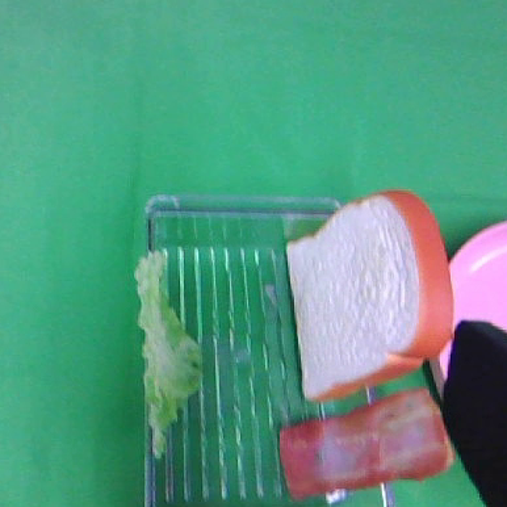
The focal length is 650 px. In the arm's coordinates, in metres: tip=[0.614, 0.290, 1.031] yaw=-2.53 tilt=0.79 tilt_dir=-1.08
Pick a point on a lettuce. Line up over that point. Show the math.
Lettuce: pixel (171, 352)
Where the gripper would land: (111, 455)
Offset right in the image ≈ 0.036 m
Offset up in the image ≈ 0.062 m
Image right, in the arm's axes = (cos(yaw), sin(yaw)) = (cos(-2.53), sin(-2.53)) = (-0.819, -0.574)
Image up, in the arm's axes = (-sin(yaw), cos(yaw)) = (0.574, -0.819)
Move = offset right × image right + offset up × image up = 0.036 × (-0.819, -0.574) + 0.062 × (0.574, -0.819) = (0.006, -0.071) m
New position = tip + move = (0.614, 0.290) + (0.006, -0.071) = (0.620, 0.219) m
Distance to move = √(0.006² + (-0.071)²) = 0.071 m
Already lined up (within 0.02 m)? 0.071 ≥ 0.02, so no
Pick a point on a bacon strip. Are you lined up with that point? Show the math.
Bacon strip: pixel (390, 439)
Where the gripper would land: (111, 455)
Offset right in the image ≈ 0.148 m
Offset up in the image ≈ 0.007 m
Image right, in the arm's axes = (cos(yaw), sin(yaw)) = (cos(-2.53), sin(-2.53)) = (-0.819, -0.574)
Image up, in the arm's axes = (-sin(yaw), cos(yaw)) = (0.574, -0.819)
Move = offset right × image right + offset up × image up = 0.148 × (-0.819, -0.574) + 0.007 × (0.574, -0.819) = (-0.117, -0.091) m
New position = tip + move = (0.614, 0.290) + (-0.117, -0.091) = (0.497, 0.199) m
Distance to move = √((-0.117)² + (-0.091)²) = 0.148 m
Lined up (within 0.02 m)? 0.148 ≥ 0.02, so no
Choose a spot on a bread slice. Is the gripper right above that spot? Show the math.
Bread slice: pixel (369, 277)
Where the gripper would land: (111, 455)
Offset right in the image ≈ 0.132 m
Offset up in the image ≈ 0.088 m
Image right, in the arm's axes = (cos(yaw), sin(yaw)) = (cos(-2.53), sin(-2.53)) = (-0.819, -0.574)
Image up, in the arm's axes = (-sin(yaw), cos(yaw)) = (0.574, -0.819)
Move = offset right × image right + offset up × image up = 0.132 × (-0.819, -0.574) + 0.088 × (0.574, -0.819) = (-0.058, -0.148) m
New position = tip + move = (0.614, 0.290) + (-0.058, -0.148) = (0.556, 0.142) m
Distance to move = √((-0.058)² + (-0.148)²) = 0.159 m
Lined up (within 0.02 m)? 0.159 ≥ 0.02, so no
